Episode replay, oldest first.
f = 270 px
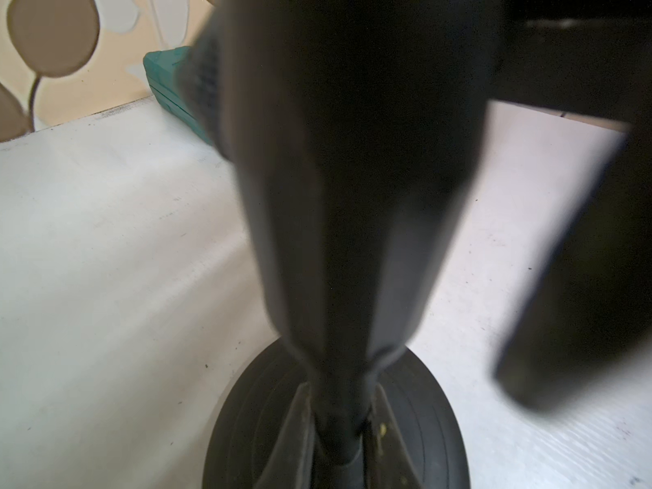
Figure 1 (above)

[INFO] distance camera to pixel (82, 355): 16 centimetres
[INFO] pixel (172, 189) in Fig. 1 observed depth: 26 centimetres
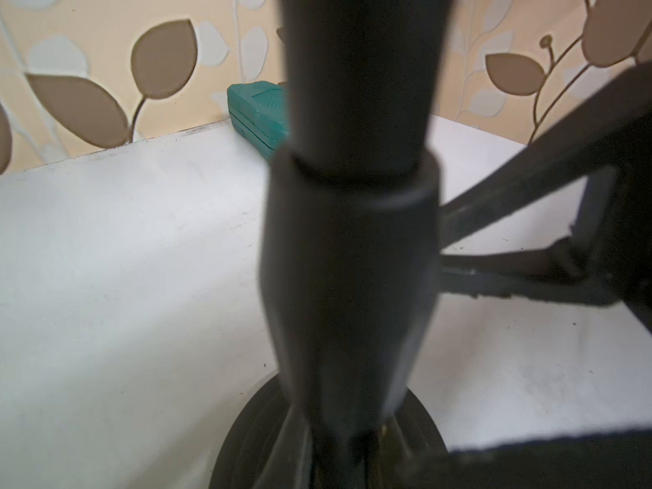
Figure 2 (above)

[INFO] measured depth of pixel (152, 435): 15 centimetres
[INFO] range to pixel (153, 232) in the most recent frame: 26 centimetres
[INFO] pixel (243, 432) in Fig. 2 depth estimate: 14 centimetres
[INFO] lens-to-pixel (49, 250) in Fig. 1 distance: 21 centimetres
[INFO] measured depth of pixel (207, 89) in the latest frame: 45 centimetres
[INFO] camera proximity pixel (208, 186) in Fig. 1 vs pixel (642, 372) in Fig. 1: Pixel (642, 372) in Fig. 1
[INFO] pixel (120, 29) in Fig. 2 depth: 35 centimetres
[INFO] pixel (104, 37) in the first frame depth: 37 centimetres
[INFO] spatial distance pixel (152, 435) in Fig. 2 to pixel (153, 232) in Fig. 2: 17 centimetres
